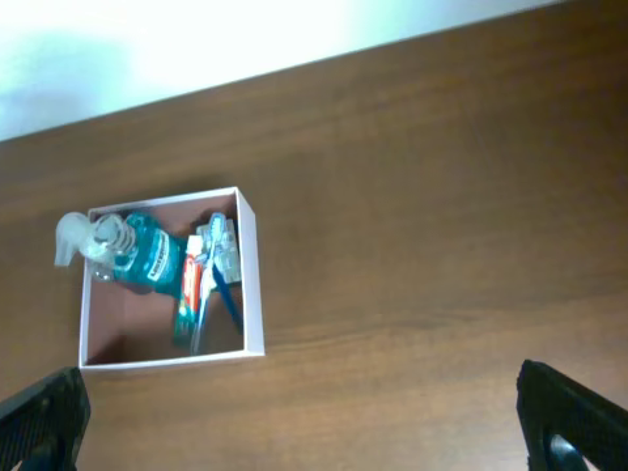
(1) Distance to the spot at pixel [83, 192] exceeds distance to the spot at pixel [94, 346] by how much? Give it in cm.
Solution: Approximately 14.7 cm.
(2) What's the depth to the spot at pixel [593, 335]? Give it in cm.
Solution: Approximately 49.9 cm.
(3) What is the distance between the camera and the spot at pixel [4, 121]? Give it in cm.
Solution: Approximately 64.6 cm.
